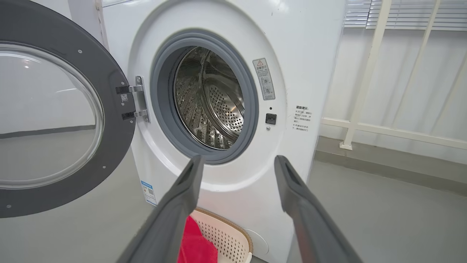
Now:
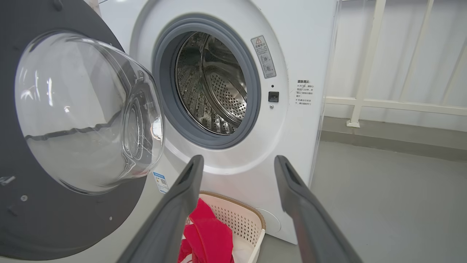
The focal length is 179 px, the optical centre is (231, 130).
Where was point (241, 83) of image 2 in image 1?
[239, 98]
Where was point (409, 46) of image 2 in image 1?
[403, 76]
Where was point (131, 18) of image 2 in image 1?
[135, 26]
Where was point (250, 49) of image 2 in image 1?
[251, 69]
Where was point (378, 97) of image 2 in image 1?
[372, 121]
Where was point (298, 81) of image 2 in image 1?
[297, 107]
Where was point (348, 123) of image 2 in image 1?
[341, 145]
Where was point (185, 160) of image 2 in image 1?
[178, 172]
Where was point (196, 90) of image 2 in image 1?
[193, 101]
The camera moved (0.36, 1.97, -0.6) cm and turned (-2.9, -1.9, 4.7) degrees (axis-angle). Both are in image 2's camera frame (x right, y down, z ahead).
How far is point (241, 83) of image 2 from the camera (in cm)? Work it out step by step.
In image 1: (239, 98)
Lens distortion: small
Without the rotation = (239, 98) rotated by (2.9, 1.9, -4.7) degrees = (242, 88)
Disparity in y = 88 - 83 = 5 px, too small to triangulate
Depth ≈ 70.5 cm
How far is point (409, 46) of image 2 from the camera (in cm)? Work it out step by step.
In image 1: (403, 76)
Lens distortion: too large to triangulate
Depth ≈ 83.0 cm
